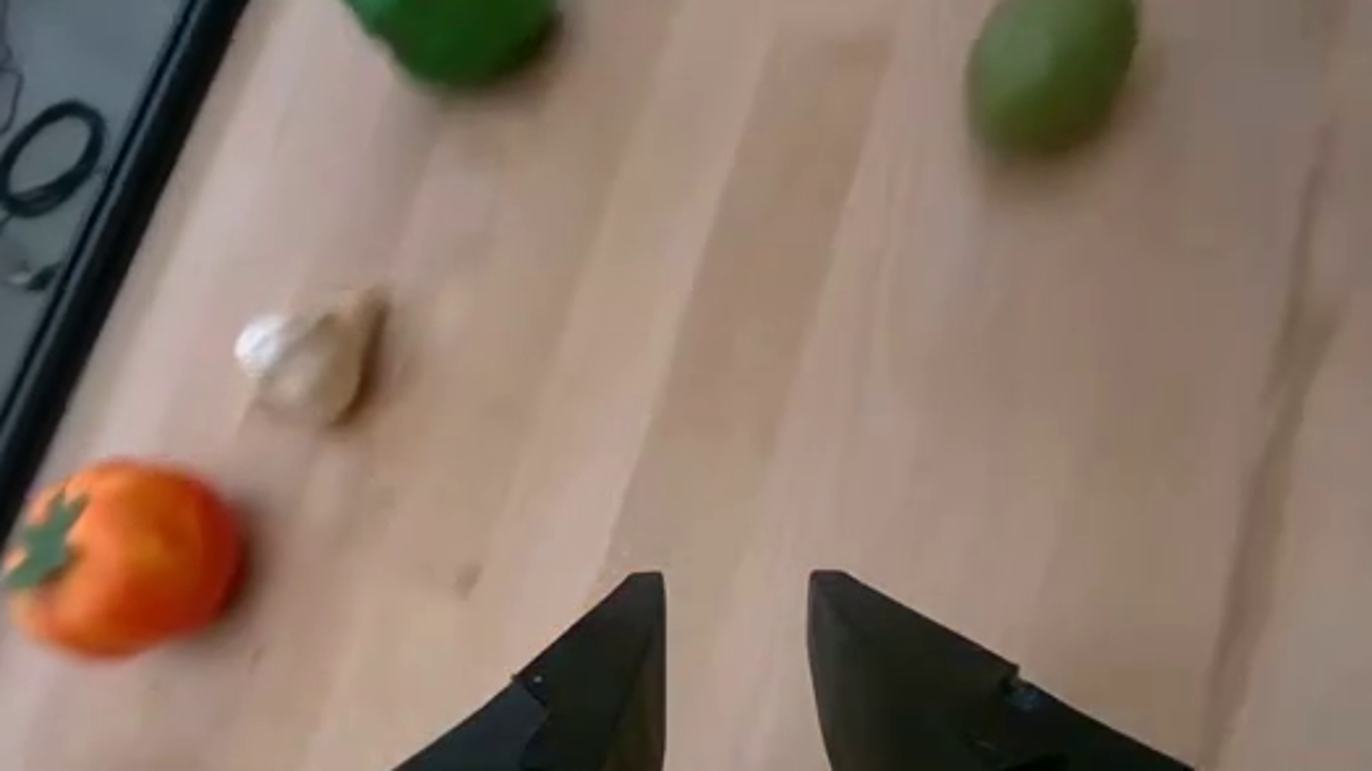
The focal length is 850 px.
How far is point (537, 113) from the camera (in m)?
0.367
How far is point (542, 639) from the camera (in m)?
0.305
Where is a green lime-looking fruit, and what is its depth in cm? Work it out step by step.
Position in the image: (1054, 45)
Edge pixels: (965, 75), (1122, 75)
Size in pixels = 1122 - 965 = 157 px
Real size ≈ 4.8 cm
Distance = focal length · real size / size in pixels = 850 · 4.8 / 157 = 26.0 cm
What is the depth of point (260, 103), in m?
0.426
